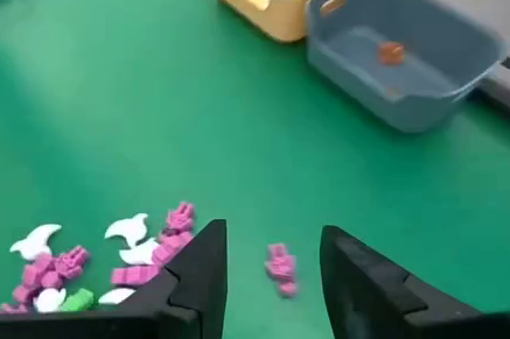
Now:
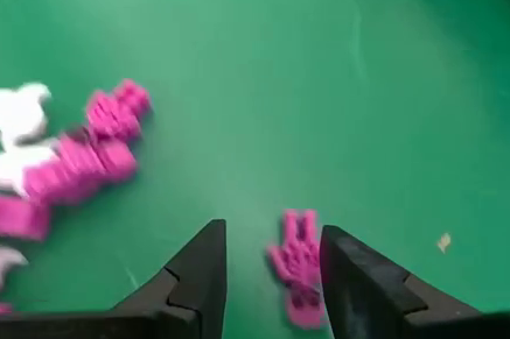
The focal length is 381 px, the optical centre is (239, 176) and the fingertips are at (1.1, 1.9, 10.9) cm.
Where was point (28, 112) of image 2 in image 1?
[139, 227]
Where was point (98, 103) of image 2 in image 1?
[172, 216]
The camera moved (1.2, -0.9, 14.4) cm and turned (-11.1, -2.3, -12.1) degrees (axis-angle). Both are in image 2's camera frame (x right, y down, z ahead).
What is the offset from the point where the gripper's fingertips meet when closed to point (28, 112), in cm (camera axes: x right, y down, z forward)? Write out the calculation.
In image 1: (139, 227)
Lens distortion: small
Without the rotation = (139, 227) rotated by (11.1, 2.3, 12.1) degrees = (155, 133)
Shift in x = 155 − 28 = 127 px
Pixels from centre = 155 − 239 = -84 px
Depth = (focal length × move right − pixels from centre × move ahead) ÷ shift = (381 × 1.2 − (-84) × 14.4) ÷ 127 = (457.2 − (-1209.6)) ÷ 127 = 1666.8 ÷ 127 = 13.1 cm
Right of the camera = (x − centre x) × depth ÷ focal length = (28 − 239) × 13.1 ÷ 381 = -7.3 cm
Down from the camera = (y − centre y) × depth ÷ focal length = (112 − 176) × 13.1 ÷ 381 = -2.2 cm
Offset = (right, down, depth) − fingertips = (-7.3, -2.2, 13.1) − (1.1, 1.9, 10.9) = (-8.4, -4.1, 2.2) cm
Between the fingers? no
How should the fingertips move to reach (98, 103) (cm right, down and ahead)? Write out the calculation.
In image 1: (172, 216)
Lens distortion: small
Without the rotation = (172, 216) rotated by (11.1, 2.3, 12.1) degrees = (188, 129)
Shift in x = 188 − 98 = 90 px
Pixels from centre = 188 − 239 = -51 px
Depth = (focal length × move right − pixels from centre × move ahead) ÷ shift = (381 × 1.2 − (-51) × 14.4) ÷ 90 = (457.2 − (-734.4)) ÷ 90 = 1191.6 ÷ 90 = 13.2 cm
Right of the camera = (x − centre x) × depth ÷ focal length = (98 − 239) × 13.2 ÷ 381 = -4.9 cm
Down from the camera = (y − centre y) × depth ÷ focal length = (103 − 176) × 13.2 ÷ 381 = -2.5 cm
Offset = (right, down, depth) − fingertips = (-4.9, -2.5, 13.2) − (1.1, 1.9, 10.9) = (-6.0, -4.4, 2.3) cm
Between the fingers? no
